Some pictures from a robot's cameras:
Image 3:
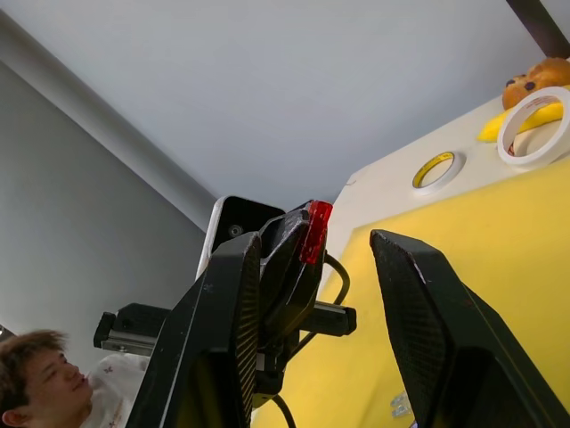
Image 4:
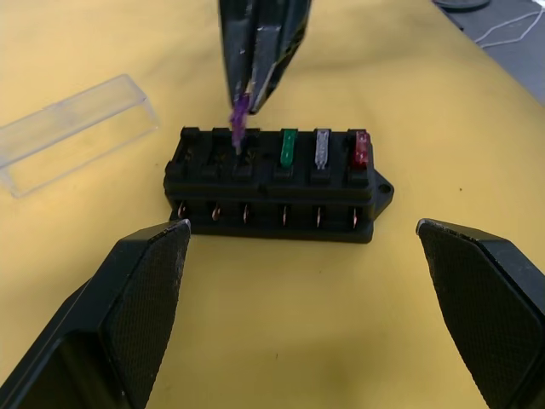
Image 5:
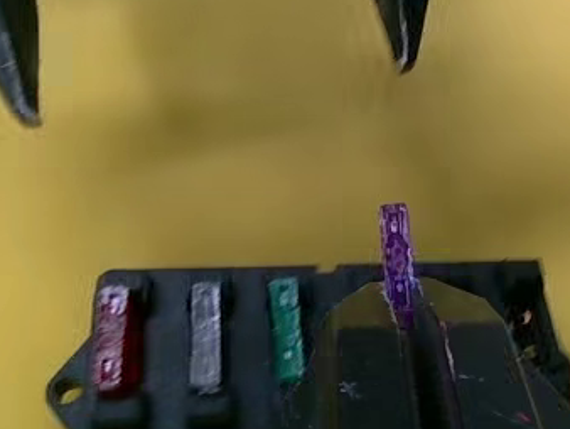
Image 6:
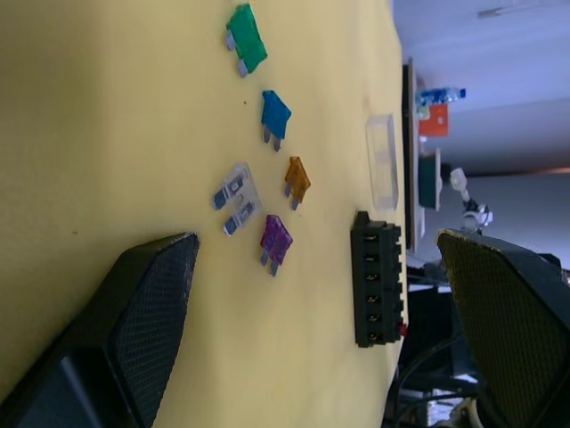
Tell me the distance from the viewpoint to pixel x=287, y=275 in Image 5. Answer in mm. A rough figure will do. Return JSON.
{"answer_mm": 133}
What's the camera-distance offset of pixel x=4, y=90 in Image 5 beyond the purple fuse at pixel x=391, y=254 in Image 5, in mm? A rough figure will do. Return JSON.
{"answer_mm": 33}
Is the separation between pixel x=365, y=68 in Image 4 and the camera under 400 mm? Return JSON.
{"answer": true}
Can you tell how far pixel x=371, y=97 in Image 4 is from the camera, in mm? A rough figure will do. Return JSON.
{"answer_mm": 195}
